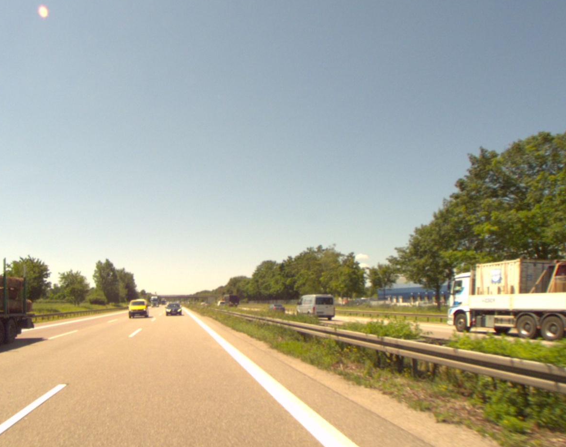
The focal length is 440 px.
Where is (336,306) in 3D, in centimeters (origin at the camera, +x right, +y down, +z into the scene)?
(385, 679, 3674)

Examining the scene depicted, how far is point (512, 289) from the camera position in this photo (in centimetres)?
2386

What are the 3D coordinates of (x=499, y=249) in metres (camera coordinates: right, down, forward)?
(26.27, 4.19, 65.57)

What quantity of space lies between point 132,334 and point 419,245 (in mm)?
53657

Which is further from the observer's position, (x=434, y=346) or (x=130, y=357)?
(x=130, y=357)

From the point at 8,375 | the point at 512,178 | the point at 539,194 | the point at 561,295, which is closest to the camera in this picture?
the point at 8,375

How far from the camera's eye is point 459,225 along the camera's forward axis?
66574 mm

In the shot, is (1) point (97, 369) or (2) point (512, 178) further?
(2) point (512, 178)

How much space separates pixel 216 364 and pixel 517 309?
1713 centimetres

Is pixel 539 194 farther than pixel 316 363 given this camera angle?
Yes

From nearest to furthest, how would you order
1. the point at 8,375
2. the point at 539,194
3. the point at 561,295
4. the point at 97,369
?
the point at 8,375, the point at 97,369, the point at 561,295, the point at 539,194

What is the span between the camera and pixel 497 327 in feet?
78.7

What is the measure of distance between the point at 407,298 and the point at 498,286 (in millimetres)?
51269

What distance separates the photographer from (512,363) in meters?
5.89

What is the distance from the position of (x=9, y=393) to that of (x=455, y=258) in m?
59.5

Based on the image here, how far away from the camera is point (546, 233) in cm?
4694

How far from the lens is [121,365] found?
1045 cm

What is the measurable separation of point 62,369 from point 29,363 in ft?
6.35

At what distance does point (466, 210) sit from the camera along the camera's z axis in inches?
2524

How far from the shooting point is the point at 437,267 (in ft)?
234

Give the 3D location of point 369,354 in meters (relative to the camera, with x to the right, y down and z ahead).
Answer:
(1.82, 3.00, 10.33)

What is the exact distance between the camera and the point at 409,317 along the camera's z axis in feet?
166

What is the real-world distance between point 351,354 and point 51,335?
1665 cm
